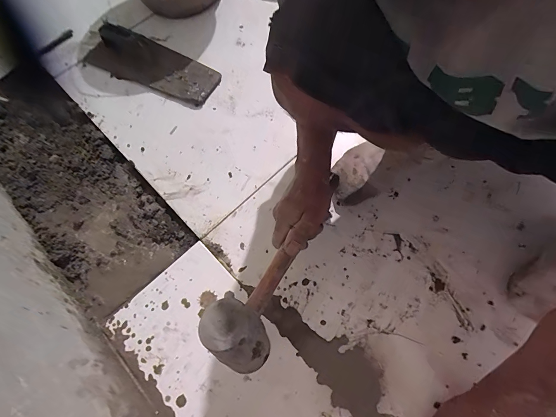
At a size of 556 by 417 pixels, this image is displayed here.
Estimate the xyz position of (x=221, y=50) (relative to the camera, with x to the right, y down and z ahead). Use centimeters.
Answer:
(-11.8, -33.1, 67.6)

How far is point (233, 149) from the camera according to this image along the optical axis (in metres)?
0.589

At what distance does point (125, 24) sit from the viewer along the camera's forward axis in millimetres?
696

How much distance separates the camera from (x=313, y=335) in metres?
0.469

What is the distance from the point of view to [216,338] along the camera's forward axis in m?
0.320

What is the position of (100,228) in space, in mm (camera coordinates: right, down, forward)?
(-305, 35, 556)

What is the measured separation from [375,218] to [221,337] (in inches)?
12.61

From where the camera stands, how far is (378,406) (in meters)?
0.433

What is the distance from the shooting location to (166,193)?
22.14 inches

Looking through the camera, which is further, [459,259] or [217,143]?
[217,143]

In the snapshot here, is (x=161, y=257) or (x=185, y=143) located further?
(x=185, y=143)

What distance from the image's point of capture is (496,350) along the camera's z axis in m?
0.445

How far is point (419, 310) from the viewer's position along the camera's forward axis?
18.67 inches

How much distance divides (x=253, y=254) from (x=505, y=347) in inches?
14.99

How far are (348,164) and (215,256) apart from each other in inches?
10.55

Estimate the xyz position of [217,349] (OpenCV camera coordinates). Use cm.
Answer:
(-5.9, 13.8, 31.5)

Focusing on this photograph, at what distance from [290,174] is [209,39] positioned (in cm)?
37.0

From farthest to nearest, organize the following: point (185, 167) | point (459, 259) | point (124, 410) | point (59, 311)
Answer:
point (185, 167)
point (459, 259)
point (59, 311)
point (124, 410)

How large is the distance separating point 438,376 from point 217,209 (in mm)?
408

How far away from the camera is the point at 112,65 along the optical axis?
65.5 centimetres

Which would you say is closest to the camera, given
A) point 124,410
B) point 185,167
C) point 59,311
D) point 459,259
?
point 124,410

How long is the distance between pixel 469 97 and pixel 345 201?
31.3cm
